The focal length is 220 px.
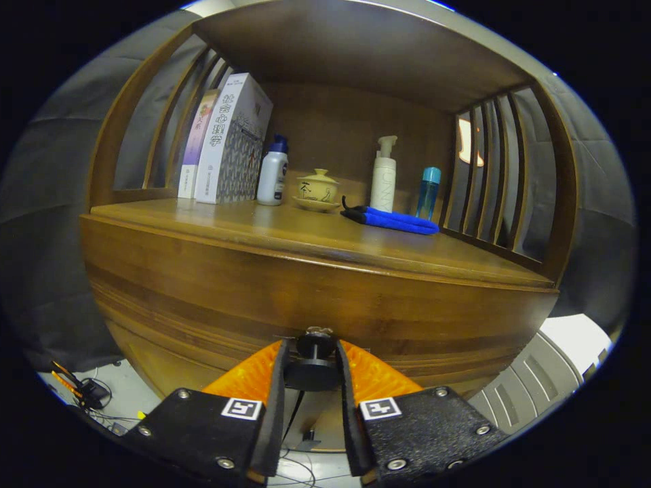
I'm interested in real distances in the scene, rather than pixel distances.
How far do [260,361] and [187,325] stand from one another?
9.1 cm

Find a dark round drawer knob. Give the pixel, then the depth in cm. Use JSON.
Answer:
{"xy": [315, 351], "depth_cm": 12.9}

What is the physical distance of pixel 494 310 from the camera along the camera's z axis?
0.15 meters

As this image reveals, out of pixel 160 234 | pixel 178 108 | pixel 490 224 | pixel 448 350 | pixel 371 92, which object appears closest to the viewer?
pixel 160 234

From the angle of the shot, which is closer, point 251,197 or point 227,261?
point 227,261

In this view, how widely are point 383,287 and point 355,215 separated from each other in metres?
0.20

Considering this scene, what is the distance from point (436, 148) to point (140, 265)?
59.7cm

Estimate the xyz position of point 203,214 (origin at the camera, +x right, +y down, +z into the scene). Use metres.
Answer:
(-0.116, -0.034, 0.188)

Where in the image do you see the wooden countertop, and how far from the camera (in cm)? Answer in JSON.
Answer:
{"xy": [278, 237], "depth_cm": 14.7}

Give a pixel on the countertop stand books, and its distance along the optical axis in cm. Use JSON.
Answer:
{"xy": [224, 142], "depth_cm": 24.8}

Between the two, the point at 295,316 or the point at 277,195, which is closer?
the point at 295,316

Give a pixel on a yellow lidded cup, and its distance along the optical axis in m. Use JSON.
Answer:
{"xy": [317, 186], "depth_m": 0.350}

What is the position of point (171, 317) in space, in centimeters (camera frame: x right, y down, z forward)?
(-13.3, 7.2, 14.9)

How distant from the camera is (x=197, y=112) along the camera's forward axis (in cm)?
26.6

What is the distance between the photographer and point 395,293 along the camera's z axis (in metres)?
0.14

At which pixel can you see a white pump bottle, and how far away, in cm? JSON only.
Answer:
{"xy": [384, 177], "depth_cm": 38.6}

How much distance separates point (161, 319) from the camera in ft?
0.49

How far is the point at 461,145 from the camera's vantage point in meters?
0.40

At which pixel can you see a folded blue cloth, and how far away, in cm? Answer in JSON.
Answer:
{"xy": [397, 220], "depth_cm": 32.5}

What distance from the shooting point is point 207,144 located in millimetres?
248

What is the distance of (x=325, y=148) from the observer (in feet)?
1.48

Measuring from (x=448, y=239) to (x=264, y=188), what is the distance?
32.5 cm

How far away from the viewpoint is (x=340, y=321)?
149mm
